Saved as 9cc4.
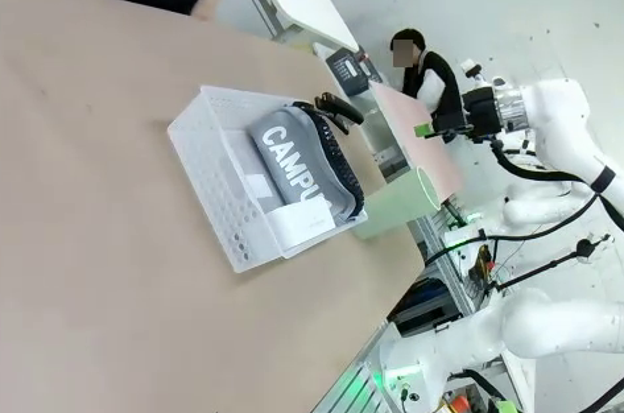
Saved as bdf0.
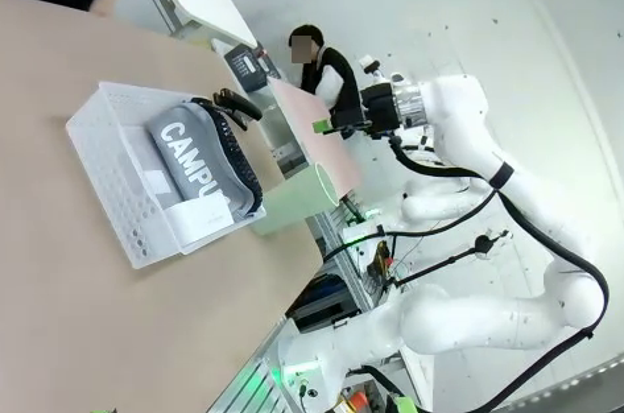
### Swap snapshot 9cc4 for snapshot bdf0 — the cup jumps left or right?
left

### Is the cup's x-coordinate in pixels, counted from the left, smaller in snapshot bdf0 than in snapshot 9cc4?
yes

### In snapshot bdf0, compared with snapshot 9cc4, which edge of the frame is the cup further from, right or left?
right

